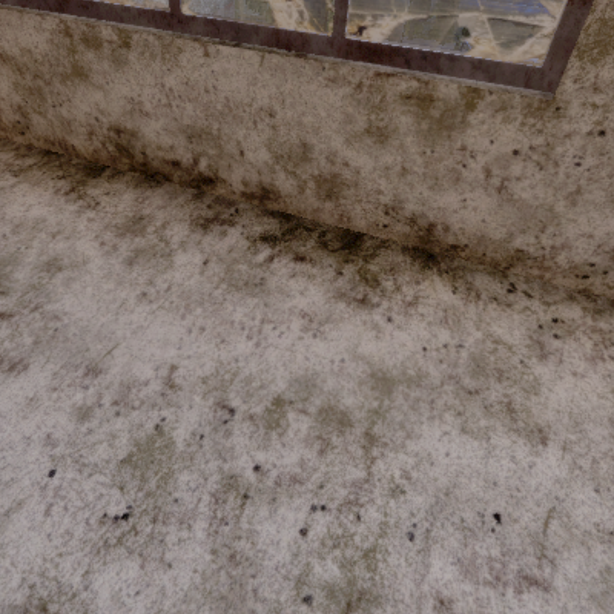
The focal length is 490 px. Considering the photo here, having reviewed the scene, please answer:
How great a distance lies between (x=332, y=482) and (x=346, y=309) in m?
0.71

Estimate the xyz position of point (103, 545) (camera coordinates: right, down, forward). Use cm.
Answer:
(-58, 66, 145)

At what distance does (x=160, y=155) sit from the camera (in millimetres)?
2464

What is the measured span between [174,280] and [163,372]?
47 centimetres

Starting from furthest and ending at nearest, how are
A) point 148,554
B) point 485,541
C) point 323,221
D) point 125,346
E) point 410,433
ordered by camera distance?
1. point 323,221
2. point 125,346
3. point 410,433
4. point 485,541
5. point 148,554

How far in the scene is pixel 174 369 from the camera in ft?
6.01

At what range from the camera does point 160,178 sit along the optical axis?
2.59 m

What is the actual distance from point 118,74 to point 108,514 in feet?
6.18

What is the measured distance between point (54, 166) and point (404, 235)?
1974 millimetres

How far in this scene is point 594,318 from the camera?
2.15 meters

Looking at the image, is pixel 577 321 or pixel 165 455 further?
pixel 577 321

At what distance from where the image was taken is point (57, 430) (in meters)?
1.64

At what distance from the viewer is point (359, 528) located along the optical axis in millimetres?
1545

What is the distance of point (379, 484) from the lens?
1632 mm

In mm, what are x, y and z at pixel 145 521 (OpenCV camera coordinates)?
(-482, 614, 1498)

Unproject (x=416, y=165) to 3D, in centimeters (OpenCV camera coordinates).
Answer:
(45, -61, 205)

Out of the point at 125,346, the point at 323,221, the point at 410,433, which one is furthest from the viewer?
the point at 323,221

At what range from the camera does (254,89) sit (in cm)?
202

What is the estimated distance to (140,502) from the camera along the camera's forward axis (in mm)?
1529

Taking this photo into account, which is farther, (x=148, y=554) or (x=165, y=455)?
(x=165, y=455)

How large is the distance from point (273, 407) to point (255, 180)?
3.81 ft

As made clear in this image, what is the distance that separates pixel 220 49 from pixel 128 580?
6.23ft

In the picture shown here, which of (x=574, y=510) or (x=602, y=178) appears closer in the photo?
(x=574, y=510)
